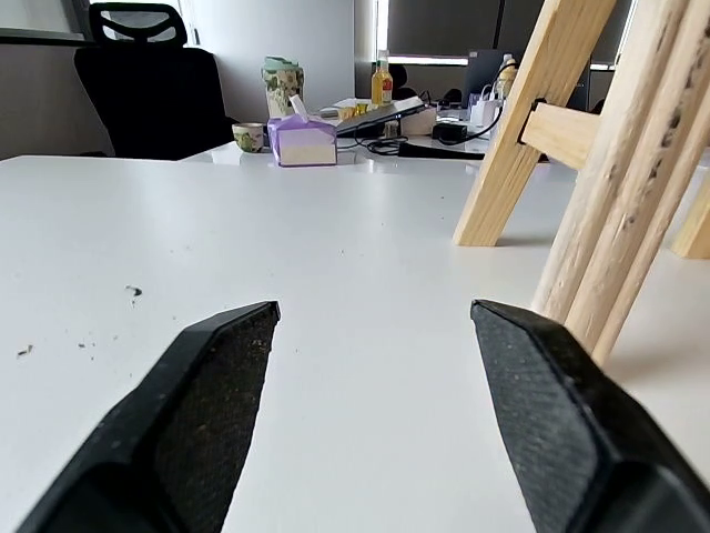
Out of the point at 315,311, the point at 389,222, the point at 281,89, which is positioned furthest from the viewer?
the point at 281,89

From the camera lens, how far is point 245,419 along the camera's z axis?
0.080 meters

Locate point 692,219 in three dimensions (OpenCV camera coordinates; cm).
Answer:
(28.3, -6.0, 29.0)

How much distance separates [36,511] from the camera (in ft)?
0.134

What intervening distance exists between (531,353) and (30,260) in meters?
0.359

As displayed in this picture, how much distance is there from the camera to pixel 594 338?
155 mm

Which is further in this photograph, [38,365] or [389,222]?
[389,222]

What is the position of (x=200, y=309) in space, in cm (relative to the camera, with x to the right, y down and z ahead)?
(-10.6, 1.3, 21.5)

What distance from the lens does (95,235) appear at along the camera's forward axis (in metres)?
0.304

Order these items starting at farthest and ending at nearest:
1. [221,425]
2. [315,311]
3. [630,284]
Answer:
[315,311] > [630,284] > [221,425]

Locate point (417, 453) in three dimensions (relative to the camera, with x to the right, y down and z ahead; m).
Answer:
(0.020, 0.066, 0.135)

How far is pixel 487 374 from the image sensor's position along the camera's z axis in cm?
9.0

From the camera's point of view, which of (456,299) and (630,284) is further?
(456,299)

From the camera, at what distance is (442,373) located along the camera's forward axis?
171 millimetres

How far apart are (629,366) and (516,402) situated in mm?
144

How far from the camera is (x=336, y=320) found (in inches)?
8.19

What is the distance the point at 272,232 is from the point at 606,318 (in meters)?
0.270

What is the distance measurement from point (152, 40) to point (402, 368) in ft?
5.642

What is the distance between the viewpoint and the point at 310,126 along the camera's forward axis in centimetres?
53.4

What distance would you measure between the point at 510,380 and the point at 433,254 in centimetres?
22.1

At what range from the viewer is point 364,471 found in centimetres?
12.8

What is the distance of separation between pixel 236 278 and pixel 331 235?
0.104m

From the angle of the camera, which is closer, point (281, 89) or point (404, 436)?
point (404, 436)
